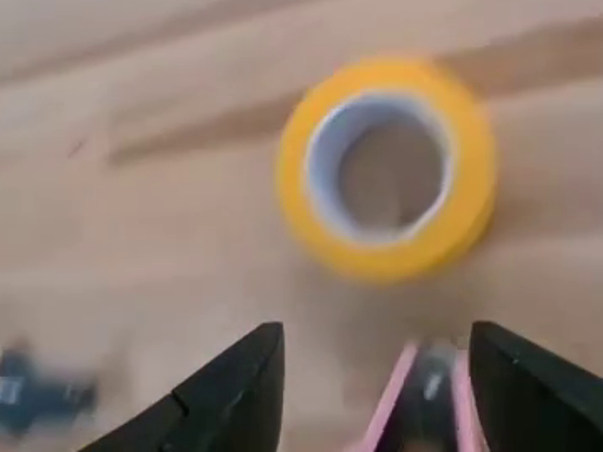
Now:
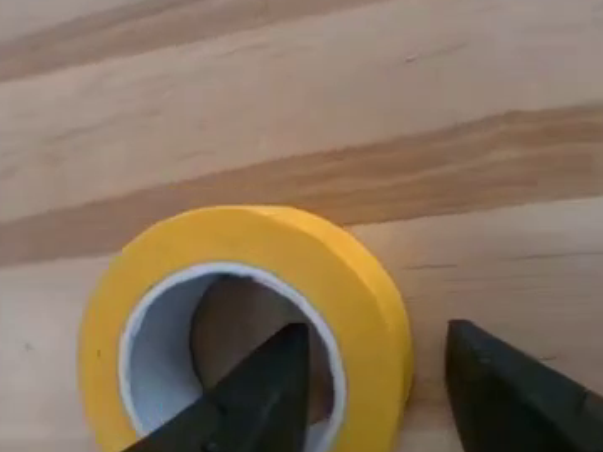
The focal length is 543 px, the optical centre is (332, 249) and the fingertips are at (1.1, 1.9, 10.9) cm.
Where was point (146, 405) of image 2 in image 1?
[320, 199]
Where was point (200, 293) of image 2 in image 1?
[353, 136]
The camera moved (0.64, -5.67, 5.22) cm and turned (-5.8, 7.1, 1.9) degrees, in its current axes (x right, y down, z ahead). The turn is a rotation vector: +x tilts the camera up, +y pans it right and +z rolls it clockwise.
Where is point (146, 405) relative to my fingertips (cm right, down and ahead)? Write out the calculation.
Match in image 1: (320, 199)
Lens distortion: small
Without the rotation = (320, 199) rotated by (5.8, -7.1, -1.9) degrees = (249, 144)
Shift in y = 144 - 405 = -261 px
Pixels from centre = 144 - 249 = -105 px
Depth = (focal length * move down - pixels from centre * move ahead) / shift = (543 * (-5.67) - (-105) * 5.22) / (-261) = (-3078.81 - (-548.1)) / (-261) = -2530.71 / (-261) = 9.7 cm
Right of the camera = (x - centre x) * depth / focal length = (146 - 332) * 9.7 / 543 = -3.3 cm
Down from the camera = (y - centre y) * depth / focal length = (405 - 249) * 9.7 / 543 = 2.8 cm
From the fingertips = (right, down, depth) - fingertips = (-3.3, 2.8, 9.7) - (1.1, 1.9, 10.9) = (-4.4, 0.9, -1.2) cm
Between the fingers? maybe
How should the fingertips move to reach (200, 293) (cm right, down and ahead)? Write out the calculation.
Match in image 1: (353, 136)
Lens distortion: small
Without the rotation = (353, 136) rotated by (5.8, -7.1, -1.9) degrees = (280, 77)
Shift in y = 77 - 293 = -216 px
Pixels from centre = 77 - 249 = -172 px
Depth = (focal length * move down - pixels from centre * move ahead) / shift = (543 * (-5.67) - (-172) * 5.22) / (-216) = (-3078.81 - (-897.84)) / (-216) = -2180.97 / (-216) = 10.1 cm
Right of the camera = (x - centre x) * depth / focal length = (200 - 332) * 10.1 / 543 = -2.5 cm
Down from the camera = (y - centre y) * depth / focal length = (293 - 249) * 10.1 / 543 = 0.8 cm
From the fingertips = (right, down, depth) - fingertips = (-2.5, 0.8, 10.1) - (1.1, 1.9, 10.9) = (-3.6, -1.1, -0.8) cm
Between the fingers? maybe
